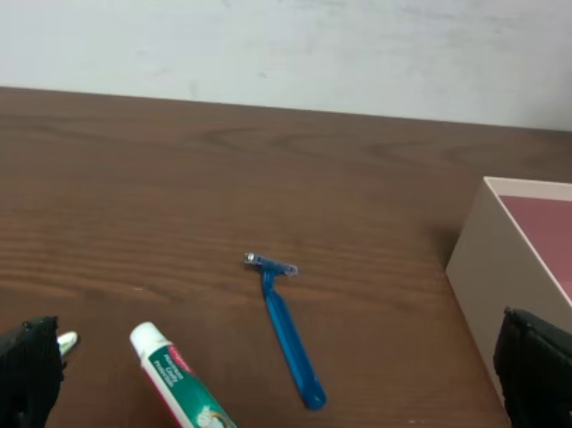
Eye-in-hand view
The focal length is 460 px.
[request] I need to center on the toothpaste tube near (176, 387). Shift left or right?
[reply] left
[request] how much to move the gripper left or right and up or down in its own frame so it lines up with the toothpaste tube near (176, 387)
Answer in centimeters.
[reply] left 4.9 cm and down 13.6 cm
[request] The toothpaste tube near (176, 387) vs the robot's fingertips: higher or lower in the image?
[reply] lower
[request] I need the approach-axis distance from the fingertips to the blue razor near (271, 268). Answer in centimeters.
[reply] approx. 21.3 cm
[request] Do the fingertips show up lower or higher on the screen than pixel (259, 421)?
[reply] higher
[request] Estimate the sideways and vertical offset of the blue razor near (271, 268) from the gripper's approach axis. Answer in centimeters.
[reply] right 0.1 cm and down 14.6 cm
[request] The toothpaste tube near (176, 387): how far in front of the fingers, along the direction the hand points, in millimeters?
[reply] approx. 97 mm
